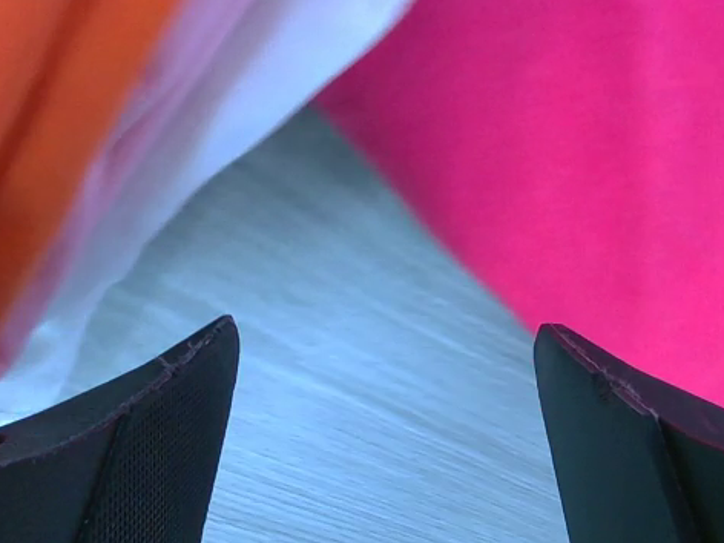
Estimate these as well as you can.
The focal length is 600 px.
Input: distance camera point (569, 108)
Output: The camera is 20.2 centimeters from point (569, 108).
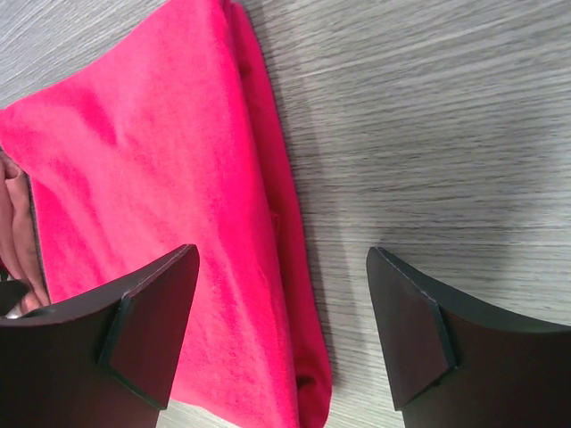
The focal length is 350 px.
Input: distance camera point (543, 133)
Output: The camera is 10.8 centimeters from point (543, 133).
